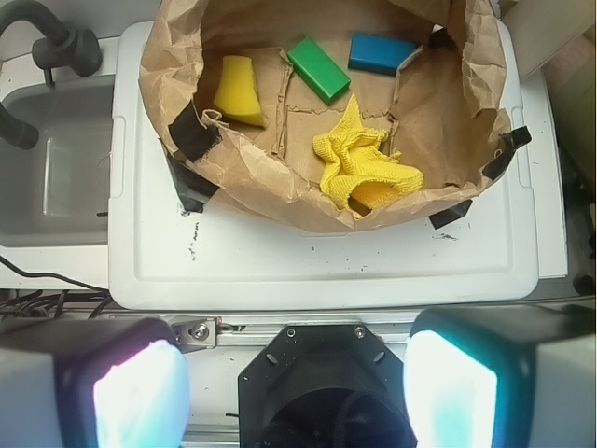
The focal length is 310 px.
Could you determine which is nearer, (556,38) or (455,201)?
(455,201)

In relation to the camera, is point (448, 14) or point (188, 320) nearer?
point (448, 14)

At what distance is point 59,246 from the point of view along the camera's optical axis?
300 mm

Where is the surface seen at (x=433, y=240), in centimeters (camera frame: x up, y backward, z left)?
(-1.1, -28.5, -14.0)

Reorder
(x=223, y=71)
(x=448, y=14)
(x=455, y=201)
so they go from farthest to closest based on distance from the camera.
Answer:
(x=223, y=71), (x=448, y=14), (x=455, y=201)

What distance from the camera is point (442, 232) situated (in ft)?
0.935

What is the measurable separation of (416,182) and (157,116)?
18.8 cm

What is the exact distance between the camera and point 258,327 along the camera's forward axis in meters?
0.284

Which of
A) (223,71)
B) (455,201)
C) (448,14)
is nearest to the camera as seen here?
(455,201)

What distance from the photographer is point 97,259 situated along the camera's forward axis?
296 mm

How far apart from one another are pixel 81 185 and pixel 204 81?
0.168 m

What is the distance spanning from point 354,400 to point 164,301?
187 mm

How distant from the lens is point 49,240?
11.89 inches

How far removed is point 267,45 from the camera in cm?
29.5

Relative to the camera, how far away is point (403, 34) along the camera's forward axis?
0.289 metres

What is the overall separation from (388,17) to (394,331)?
29.6 centimetres

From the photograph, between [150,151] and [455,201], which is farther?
[150,151]

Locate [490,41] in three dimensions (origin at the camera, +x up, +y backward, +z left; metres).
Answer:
(0.125, -0.191, -0.138)

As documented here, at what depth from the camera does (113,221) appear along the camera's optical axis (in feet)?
0.962

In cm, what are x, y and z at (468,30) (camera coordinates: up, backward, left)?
(13.6, -19.6, -12.7)

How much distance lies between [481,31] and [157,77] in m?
0.217

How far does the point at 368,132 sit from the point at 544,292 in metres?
0.230

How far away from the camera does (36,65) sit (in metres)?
0.318
